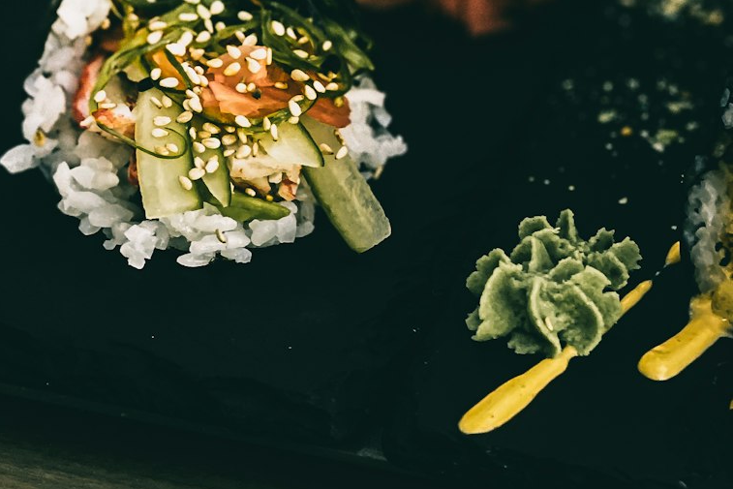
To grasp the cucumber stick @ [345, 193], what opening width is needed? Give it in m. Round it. 0.01
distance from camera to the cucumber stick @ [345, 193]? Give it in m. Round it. 0.44
